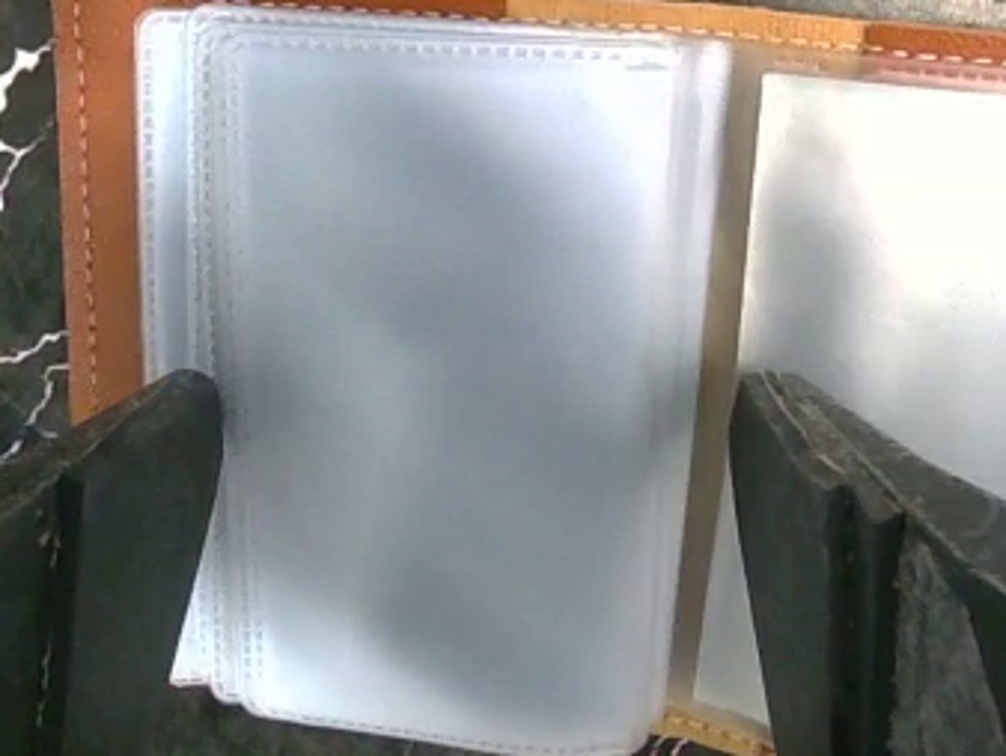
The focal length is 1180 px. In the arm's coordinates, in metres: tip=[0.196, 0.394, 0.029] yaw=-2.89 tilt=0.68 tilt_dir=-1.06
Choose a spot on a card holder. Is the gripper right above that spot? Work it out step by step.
Card holder: pixel (328, 147)
Going straight down, the gripper lands at: (474, 393)
Offset right in the picture ≈ -0.017 m
Offset up in the picture ≈ 0.031 m
Picture right, in the arm's axes = (cos(yaw), sin(yaw)) = (cos(-2.89), sin(-2.89)) = (-0.969, -0.249)
Picture up, in the arm's axes = (-sin(yaw), cos(yaw)) = (0.249, -0.969)
Move = offset right × picture right + offset up × picture up = -0.017 × (-0.969, -0.249) + 0.031 × (0.249, -0.969) = (0.024, -0.026) m
New position = tip + move = (0.196, 0.394) + (0.024, -0.026) = (0.220, 0.368) m
Length of the move = √(0.024² + (-0.026)²) = 0.035 m
Lined up (within 0.02 m)? 0.035 ≥ 0.02, so no
